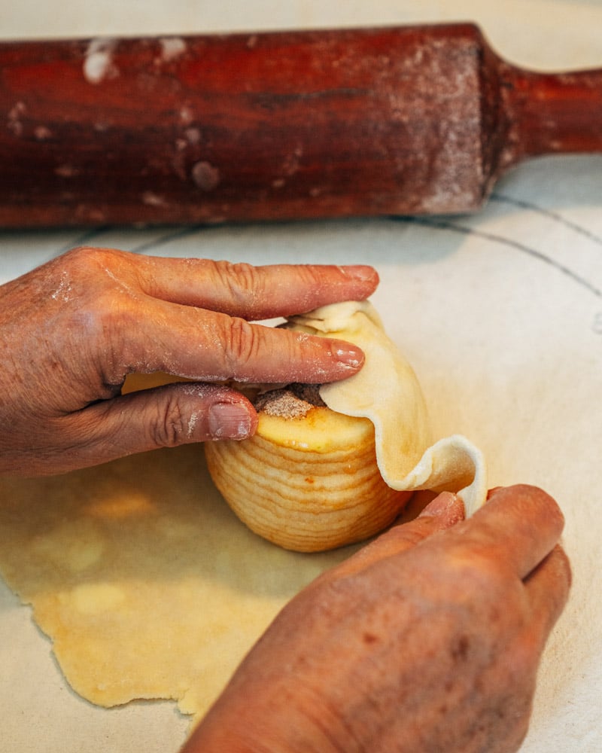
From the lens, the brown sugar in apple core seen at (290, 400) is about 41.9 centimeters away.
